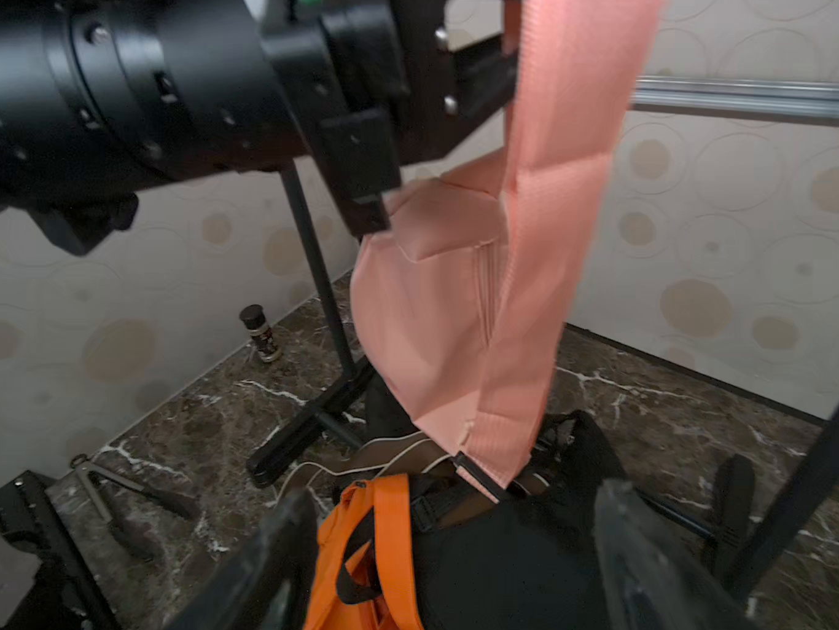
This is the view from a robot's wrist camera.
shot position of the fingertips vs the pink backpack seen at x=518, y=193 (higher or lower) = lower
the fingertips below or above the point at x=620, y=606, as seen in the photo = above
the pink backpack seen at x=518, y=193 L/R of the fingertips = right
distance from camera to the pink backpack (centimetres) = 12.5
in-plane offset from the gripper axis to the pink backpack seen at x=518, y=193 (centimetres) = 1.8 to the right, then 5.2 up
